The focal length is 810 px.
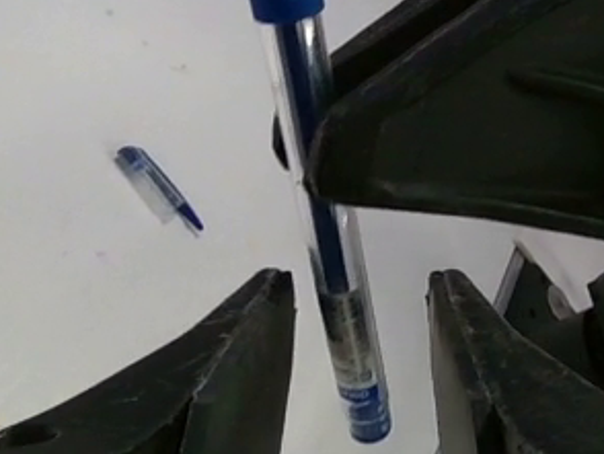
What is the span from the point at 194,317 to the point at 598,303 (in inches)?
8.93

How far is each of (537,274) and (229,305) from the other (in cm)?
48.7

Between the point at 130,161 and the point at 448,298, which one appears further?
the point at 130,161

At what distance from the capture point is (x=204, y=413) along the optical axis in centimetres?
8.5

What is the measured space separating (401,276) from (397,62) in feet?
1.195

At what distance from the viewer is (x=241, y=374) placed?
0.102 metres

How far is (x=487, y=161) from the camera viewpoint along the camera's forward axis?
126 mm

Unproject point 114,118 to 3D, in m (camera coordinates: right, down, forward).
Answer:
(-0.085, -0.050, 0.375)

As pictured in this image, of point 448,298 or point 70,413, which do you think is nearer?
point 70,413

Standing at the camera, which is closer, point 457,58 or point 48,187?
point 457,58

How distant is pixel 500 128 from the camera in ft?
0.408

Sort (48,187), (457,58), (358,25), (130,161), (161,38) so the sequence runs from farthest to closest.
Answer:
(358,25)
(161,38)
(130,161)
(48,187)
(457,58)

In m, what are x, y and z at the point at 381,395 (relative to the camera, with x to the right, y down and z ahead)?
(0.015, 0.031, 0.148)

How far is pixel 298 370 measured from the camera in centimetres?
39.0

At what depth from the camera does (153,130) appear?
0.387 m

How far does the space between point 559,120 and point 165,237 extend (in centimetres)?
26.1

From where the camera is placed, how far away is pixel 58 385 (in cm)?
30.5

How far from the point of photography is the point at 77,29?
381 millimetres

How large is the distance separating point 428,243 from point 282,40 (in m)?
0.408

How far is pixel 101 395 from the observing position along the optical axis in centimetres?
9.0

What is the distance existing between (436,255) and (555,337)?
0.090 metres

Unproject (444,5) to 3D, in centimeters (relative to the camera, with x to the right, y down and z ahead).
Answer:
(2.3, -3.5, 12.4)

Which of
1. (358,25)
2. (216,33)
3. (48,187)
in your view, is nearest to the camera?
(48,187)
